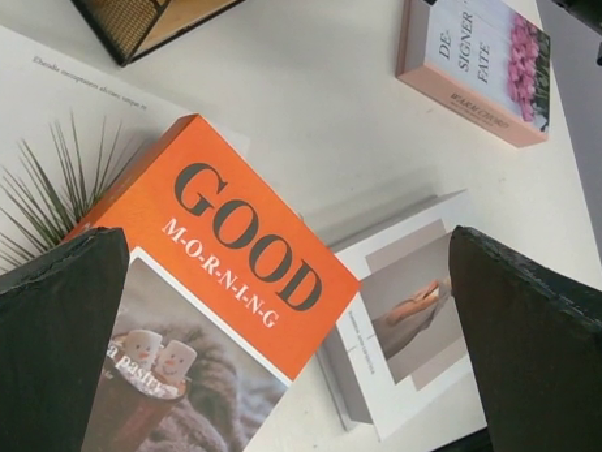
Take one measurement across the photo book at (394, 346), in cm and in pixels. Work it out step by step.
Physical size ≈ 18.4 cm
Edge pixels: (393, 432), (397, 219)
Size in pixels = sqrt((397 - 393)^2 + (432 - 219)^2) = 213 px
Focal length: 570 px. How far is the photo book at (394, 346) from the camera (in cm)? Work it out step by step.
Depth = focal length * physical size / size in pixels = 570 * 18.4 / 213 = 49.2 cm
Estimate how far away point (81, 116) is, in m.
0.392
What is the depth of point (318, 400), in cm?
48.8
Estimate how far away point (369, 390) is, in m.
0.466
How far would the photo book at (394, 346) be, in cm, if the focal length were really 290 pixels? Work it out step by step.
Depth = focal length * physical size / size in pixels = 290 * 18.4 / 213 = 25.1 cm
